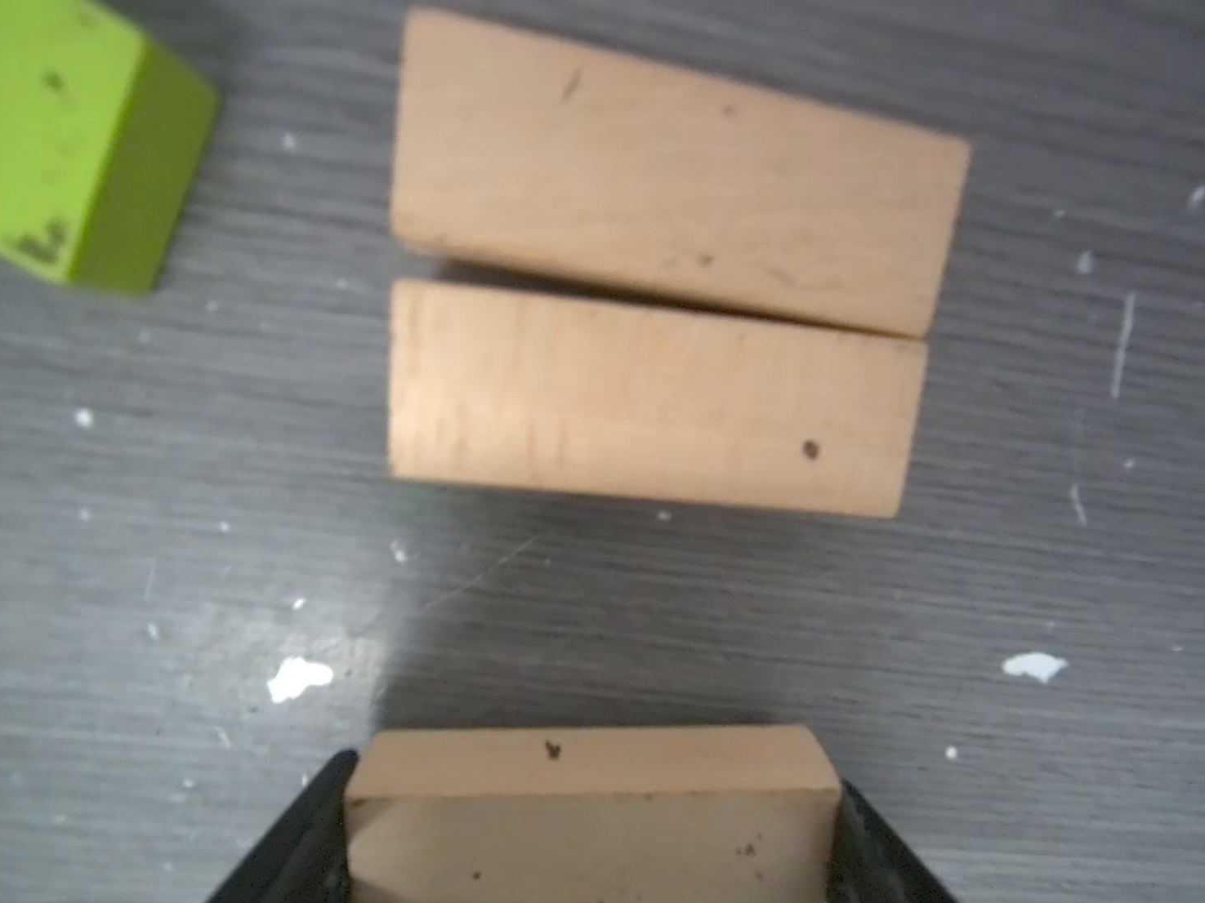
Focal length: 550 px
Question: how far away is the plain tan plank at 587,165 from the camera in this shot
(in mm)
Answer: 70mm

